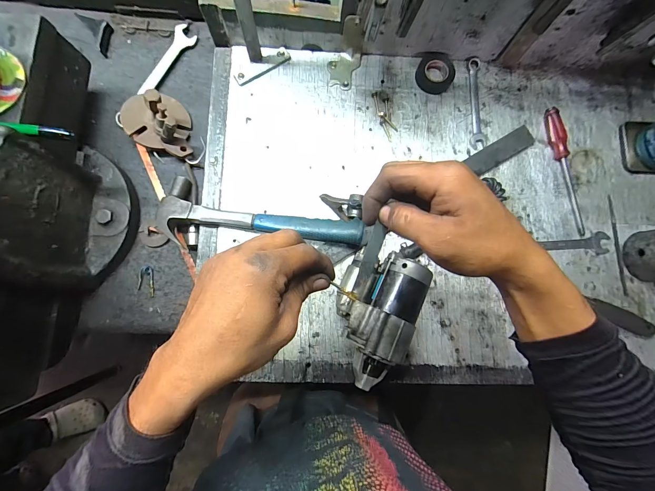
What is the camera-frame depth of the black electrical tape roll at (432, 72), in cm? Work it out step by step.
Edge pixels: (435, 52), (435, 95)
True size parallel to the image plane ~ 7.9 cm
Size in pixels = 95 - 52 = 43 px
Focal length ~ 300 px
Distance from the camera = focal length * true size / size in pixels = 300 * 7.9 / 43 = 55.1 cm
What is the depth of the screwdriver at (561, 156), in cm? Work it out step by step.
Edge pixels: (553, 106), (579, 236)
True size parallel to the image plane ~ 23.6 cm
Size in pixels = sqrt((579 - 553)**2 + (236 - 106)**2) = 133 px
Distance from the camera = focal length * true size / size in pixels = 300 * 23.6 / 133 = 53.2 cm
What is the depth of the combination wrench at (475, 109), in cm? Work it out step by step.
Edge pixels: (474, 57), (478, 150)
True size parallel to the image plane ~ 17.1 cm
Size in pixels = sqrt((478 - 474)**2 + (150 - 57)**2) = 93 px
Distance from the camera = focal length * true size / size in pixels = 300 * 17.1 / 93 = 55.2 cm
